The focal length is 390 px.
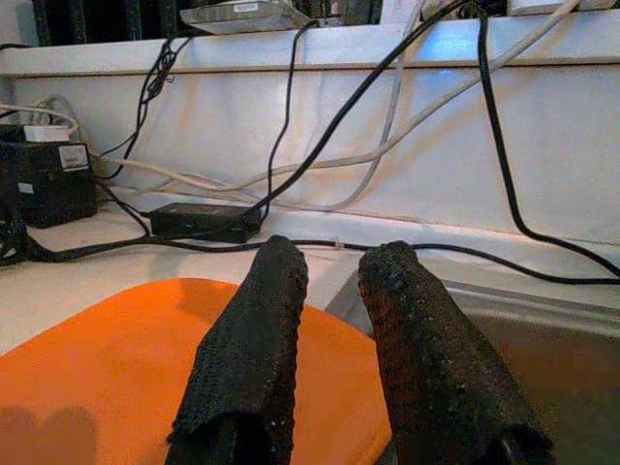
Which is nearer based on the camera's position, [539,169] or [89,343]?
[89,343]

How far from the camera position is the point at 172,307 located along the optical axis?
0.300 m

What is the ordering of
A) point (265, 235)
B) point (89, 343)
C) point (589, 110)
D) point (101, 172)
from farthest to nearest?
point (101, 172) > point (265, 235) > point (589, 110) > point (89, 343)

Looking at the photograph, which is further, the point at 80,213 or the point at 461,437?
the point at 80,213

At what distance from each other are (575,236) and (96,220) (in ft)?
1.913

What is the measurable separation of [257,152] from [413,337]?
43.2 cm

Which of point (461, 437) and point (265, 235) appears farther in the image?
point (265, 235)

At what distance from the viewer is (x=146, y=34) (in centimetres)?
54.1

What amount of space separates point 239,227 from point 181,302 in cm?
15.9

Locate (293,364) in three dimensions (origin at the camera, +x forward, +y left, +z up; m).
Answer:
(0.069, 0.003, -0.024)

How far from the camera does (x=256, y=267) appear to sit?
0.088 meters

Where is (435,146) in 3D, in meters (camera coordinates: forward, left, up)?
(0.395, -0.130, 0.085)

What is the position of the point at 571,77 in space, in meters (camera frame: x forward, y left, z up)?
(0.336, -0.232, 0.134)

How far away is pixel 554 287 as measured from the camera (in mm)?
355

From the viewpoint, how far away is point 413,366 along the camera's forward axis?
0.068 m

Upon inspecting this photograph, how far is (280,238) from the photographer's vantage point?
0.106 metres

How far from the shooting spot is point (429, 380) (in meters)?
0.063

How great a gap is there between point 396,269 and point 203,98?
462 millimetres

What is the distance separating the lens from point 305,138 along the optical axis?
0.446 meters

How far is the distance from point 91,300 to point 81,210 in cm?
26.3

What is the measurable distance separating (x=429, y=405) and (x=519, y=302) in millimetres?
314

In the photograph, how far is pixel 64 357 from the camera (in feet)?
0.789

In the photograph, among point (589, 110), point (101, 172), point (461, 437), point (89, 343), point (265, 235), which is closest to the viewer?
point (461, 437)
